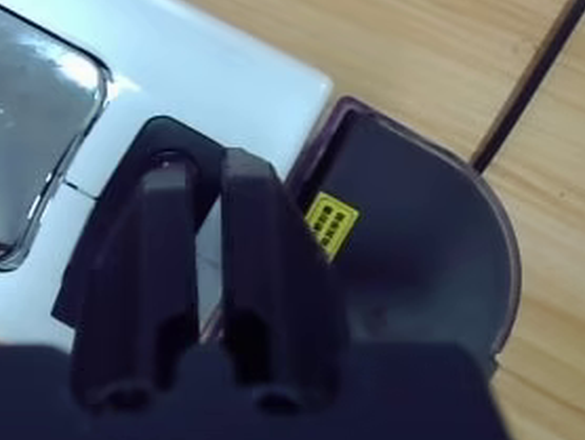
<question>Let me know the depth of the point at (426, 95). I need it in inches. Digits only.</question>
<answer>13.5</answer>
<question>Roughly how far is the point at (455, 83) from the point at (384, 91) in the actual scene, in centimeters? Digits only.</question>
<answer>3.7</answer>
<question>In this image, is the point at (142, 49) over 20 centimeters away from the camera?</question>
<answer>No</answer>
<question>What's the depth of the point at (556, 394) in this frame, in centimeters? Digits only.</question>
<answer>35.2</answer>
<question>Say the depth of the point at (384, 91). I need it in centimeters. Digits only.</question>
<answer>34.4</answer>
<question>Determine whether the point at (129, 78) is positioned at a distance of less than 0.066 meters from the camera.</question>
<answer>No</answer>
